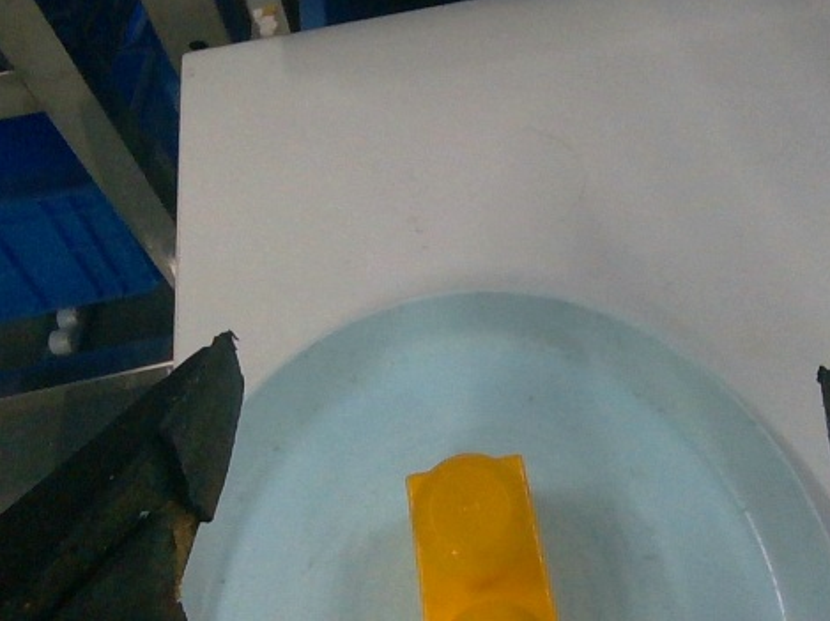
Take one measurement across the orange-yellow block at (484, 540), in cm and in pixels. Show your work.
Real size: about 2.8 cm
Opposite edges: (415, 551), (539, 532)
Size in pixels = sqrt((539 - 415)^2 + (551 - 532)^2) = 125 px
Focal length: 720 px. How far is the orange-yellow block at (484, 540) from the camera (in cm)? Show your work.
Depth = focal length * real size / size in pixels = 720 * 2.8 / 125 = 16.1 cm
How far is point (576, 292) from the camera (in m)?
0.256
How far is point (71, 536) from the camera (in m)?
0.065
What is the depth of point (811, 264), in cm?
25.8
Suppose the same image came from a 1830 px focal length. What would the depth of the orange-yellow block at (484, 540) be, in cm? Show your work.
Depth = focal length * real size / size in pixels = 1830 * 2.8 / 125 = 41.0 cm
